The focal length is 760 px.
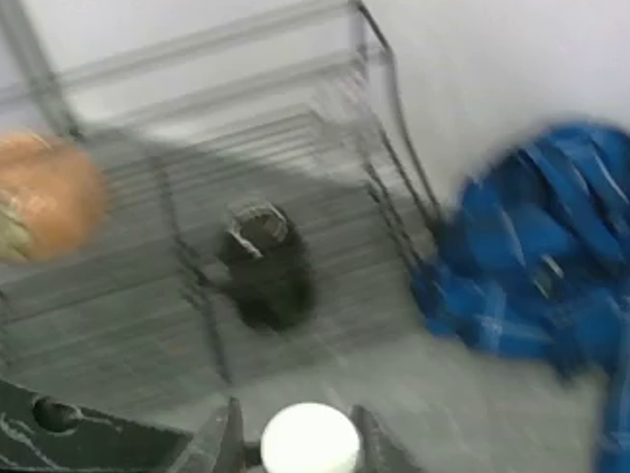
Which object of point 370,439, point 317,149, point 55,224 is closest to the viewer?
point 370,439

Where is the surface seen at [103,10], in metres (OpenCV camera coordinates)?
(-0.234, -0.248, 0.862)

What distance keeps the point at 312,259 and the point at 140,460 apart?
2.171 feet

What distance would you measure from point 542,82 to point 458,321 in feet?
0.777

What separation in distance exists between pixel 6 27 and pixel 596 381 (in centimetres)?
76.5

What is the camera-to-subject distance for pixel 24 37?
926 mm

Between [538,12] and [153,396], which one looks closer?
[538,12]

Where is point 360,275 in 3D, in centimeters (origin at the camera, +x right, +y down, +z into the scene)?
(4.8, 4.2, 79.6)

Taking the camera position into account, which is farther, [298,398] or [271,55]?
[271,55]

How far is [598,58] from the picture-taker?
0.687m

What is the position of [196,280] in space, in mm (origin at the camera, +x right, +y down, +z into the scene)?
(-125, 48, 794)

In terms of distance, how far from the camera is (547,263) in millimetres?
693

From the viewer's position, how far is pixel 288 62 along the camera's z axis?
0.822 meters

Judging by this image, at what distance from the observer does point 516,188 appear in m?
0.688

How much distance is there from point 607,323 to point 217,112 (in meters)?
0.498

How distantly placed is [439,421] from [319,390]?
0.116 m

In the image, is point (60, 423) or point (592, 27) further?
point (592, 27)

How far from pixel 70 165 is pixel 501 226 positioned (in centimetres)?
38.4

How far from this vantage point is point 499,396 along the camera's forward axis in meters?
0.691

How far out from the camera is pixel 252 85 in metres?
0.863

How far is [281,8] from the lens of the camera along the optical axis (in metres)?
0.772

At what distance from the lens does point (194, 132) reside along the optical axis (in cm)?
94.9

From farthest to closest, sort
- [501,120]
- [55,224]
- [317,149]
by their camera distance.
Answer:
[501,120], [317,149], [55,224]
